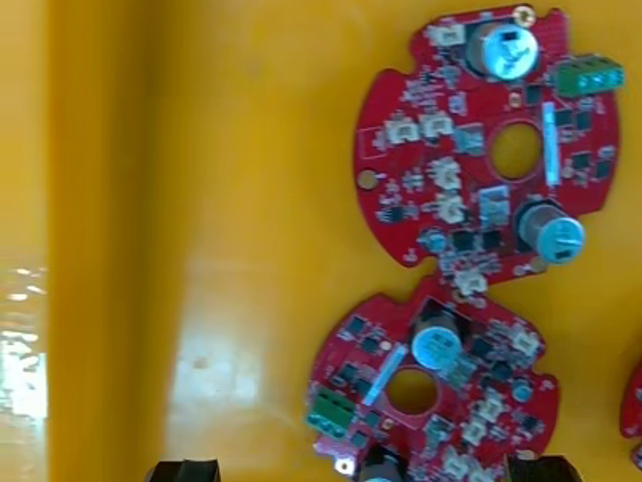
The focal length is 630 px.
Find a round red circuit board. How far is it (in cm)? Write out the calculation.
Position in the image: (406, 143)
Edge pixels: (388, 250), (569, 53)
Size in the image = √((569 − 388)² + (250 − 53)²) = 268 px
Actual size ≈ 8.5 cm
Distance = focal length × actual size ÷ size in the image = 630 × 8.5 ÷ 268 = 20.0 cm
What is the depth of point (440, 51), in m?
0.188
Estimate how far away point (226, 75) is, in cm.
20.0
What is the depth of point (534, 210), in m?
0.206
